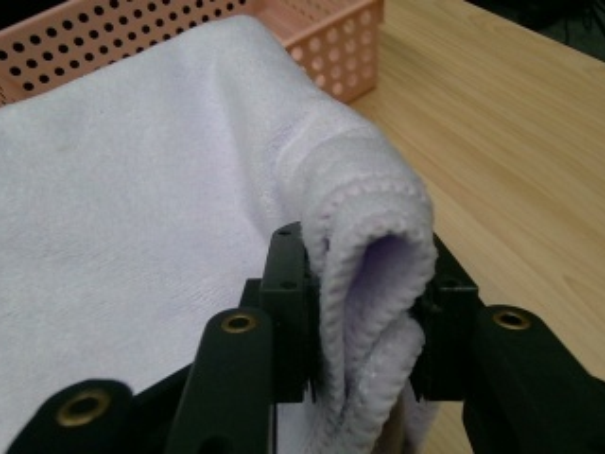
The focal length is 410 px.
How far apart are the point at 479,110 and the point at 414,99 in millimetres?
52

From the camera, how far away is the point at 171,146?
0.181 meters

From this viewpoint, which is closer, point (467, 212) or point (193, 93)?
point (193, 93)

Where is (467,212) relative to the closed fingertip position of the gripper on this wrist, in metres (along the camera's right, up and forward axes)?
(0.097, 0.018, 0.156)

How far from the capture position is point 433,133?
1.031 feet

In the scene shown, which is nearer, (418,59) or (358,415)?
(358,415)

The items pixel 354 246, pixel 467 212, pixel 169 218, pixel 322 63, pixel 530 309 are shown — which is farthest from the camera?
pixel 322 63

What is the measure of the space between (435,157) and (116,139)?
21.5 cm

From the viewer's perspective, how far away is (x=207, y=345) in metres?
0.064

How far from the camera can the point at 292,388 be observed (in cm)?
7.9

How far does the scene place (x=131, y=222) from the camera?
0.564 ft

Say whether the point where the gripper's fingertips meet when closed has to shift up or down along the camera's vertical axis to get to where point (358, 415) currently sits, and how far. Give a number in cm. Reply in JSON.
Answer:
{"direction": "down", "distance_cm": 2.7}

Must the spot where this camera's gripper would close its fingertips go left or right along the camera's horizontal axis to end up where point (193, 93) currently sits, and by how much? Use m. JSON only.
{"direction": "left", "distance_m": 0.061}

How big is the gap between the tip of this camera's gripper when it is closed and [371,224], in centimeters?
4.5

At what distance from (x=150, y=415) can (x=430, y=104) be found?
0.325 m

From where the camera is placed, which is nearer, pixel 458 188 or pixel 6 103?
pixel 458 188

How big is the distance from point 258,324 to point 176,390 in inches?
0.66

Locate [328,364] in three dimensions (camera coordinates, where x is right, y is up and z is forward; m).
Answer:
(0.005, -0.026, 0.079)

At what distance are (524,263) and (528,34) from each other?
0.794ft

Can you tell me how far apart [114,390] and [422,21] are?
0.435 meters

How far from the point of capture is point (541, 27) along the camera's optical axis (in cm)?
139.1

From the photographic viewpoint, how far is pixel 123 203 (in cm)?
17.5

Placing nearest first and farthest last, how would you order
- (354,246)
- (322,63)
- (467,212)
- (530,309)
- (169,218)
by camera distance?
(354,246)
(169,218)
(530,309)
(467,212)
(322,63)

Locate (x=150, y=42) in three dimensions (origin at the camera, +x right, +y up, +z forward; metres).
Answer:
(-0.154, 0.187, 0.419)

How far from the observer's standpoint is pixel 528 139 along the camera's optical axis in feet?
0.968

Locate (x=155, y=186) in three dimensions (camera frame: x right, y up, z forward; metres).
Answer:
(-0.062, 0.017, 0.176)

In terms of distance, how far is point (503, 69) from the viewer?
0.343m
